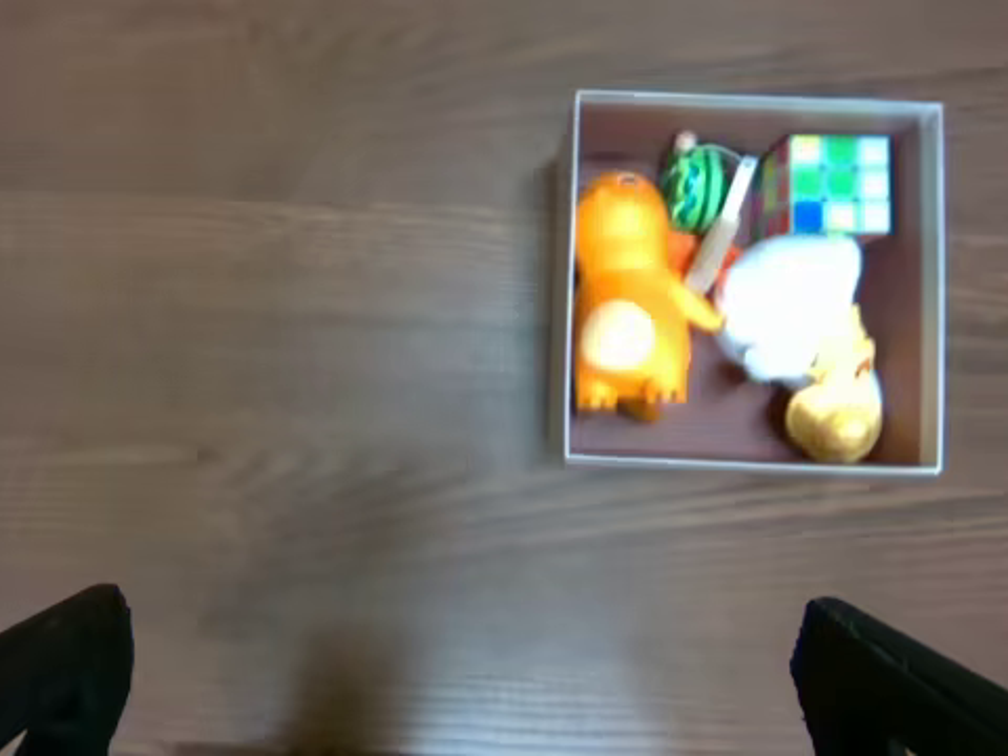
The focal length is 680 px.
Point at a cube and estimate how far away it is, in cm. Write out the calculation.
Pixel: (824, 196)
Endpoints: (823, 135), (823, 234)
Span in the image = 234 - 135 = 99 px
True span: about 5.8 cm
Depth = focal length * true span / span in the image = 680 * 5.8 / 99 = 39.8 cm
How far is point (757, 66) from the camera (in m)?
0.45
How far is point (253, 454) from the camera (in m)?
0.43
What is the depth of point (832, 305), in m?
0.37
